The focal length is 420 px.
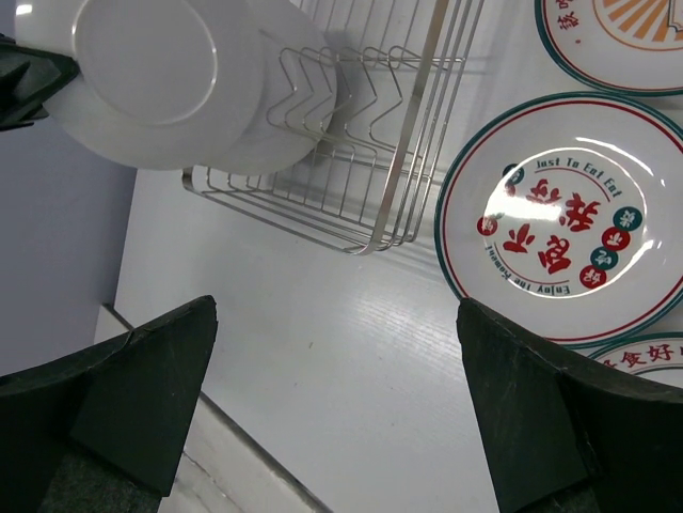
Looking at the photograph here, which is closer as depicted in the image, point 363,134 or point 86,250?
point 363,134

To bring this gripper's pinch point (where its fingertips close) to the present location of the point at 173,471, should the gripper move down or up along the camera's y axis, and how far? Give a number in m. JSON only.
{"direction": "down", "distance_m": 0.042}

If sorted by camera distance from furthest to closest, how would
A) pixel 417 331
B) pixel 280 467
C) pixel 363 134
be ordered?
pixel 280 467, pixel 363 134, pixel 417 331

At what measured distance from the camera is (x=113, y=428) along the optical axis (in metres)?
0.09

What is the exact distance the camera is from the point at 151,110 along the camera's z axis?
0.37 metres

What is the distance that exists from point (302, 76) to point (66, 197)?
0.63 meters

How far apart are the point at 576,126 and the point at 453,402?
26.2 centimetres

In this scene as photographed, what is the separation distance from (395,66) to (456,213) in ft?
0.60

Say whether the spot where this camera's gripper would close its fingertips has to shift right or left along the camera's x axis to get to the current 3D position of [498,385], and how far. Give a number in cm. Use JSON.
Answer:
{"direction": "right", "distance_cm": 4.3}

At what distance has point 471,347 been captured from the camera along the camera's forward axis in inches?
5.16

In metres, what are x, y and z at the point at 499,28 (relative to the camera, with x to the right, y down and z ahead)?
(0.138, -0.207, 0.381)

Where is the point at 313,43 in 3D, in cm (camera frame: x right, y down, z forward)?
(-3.9, -22.5, 44.4)

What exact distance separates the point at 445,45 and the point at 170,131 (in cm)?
27.8

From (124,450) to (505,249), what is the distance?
13.27 inches

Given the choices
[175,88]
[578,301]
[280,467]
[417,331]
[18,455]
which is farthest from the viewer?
[280,467]

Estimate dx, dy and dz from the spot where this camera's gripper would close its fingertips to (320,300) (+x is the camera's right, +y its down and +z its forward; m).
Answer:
(-0.030, 0.037, 0.357)

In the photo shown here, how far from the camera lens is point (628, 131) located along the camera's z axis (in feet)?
1.01

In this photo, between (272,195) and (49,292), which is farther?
(49,292)

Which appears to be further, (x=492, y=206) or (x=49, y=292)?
(x=49, y=292)

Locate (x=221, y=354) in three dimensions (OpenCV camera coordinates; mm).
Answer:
(-193, 150, 629)

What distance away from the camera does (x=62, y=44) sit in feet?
1.08

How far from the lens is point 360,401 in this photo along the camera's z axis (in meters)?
0.46

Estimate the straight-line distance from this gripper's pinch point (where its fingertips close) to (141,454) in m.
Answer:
0.07

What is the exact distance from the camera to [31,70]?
13.17 inches

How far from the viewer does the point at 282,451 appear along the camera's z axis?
0.54 m

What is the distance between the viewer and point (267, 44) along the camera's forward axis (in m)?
0.42

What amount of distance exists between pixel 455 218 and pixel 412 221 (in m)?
0.05
